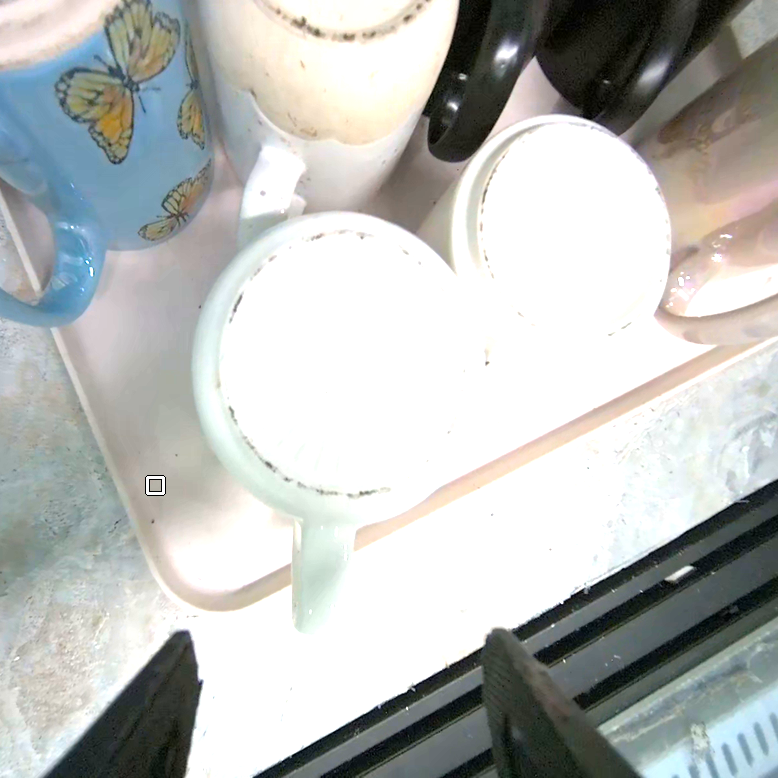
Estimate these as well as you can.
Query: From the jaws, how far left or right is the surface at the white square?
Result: left: 8.2 centimetres
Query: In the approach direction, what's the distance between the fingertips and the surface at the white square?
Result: 10.5 centimetres
